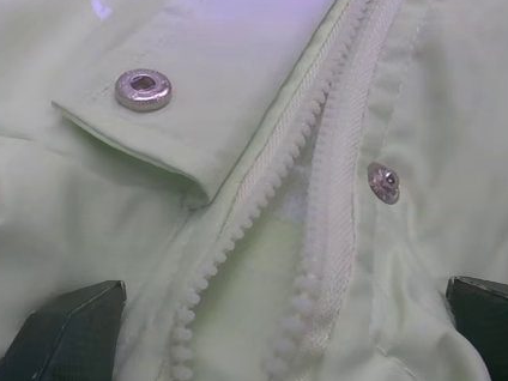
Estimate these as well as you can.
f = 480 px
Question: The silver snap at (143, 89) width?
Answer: approx. 12 millimetres

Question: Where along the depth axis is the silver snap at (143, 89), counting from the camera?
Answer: approx. 102 millimetres

